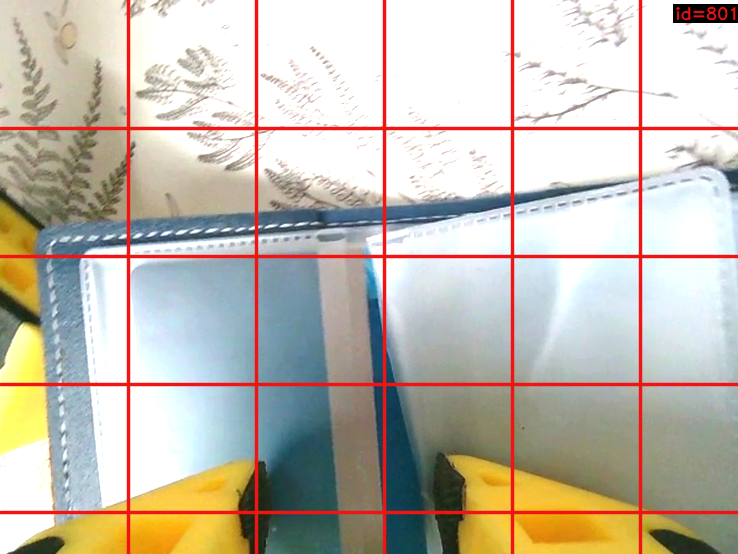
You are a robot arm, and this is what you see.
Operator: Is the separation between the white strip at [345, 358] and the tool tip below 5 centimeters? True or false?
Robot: true
